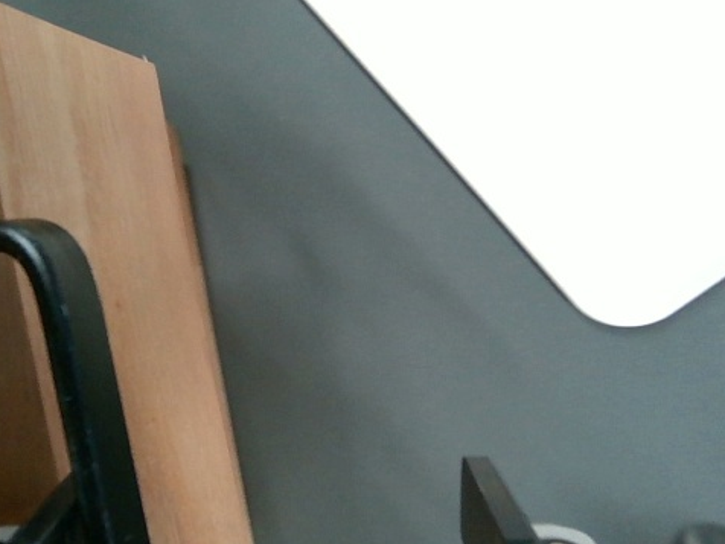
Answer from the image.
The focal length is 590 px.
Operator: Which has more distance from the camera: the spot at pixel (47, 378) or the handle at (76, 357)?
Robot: The spot at pixel (47, 378) is the more distant one.
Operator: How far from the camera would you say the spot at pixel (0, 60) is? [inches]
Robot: Roughly 5.9 in from the viewpoint.
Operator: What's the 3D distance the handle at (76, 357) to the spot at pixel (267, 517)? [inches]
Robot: Estimated: 14.1 in.
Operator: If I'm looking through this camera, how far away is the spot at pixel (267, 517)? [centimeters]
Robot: It's 42.5 cm away.
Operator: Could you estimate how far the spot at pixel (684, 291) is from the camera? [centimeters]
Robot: Estimated at 34.0 cm.
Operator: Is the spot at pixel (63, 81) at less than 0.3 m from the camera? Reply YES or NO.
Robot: YES
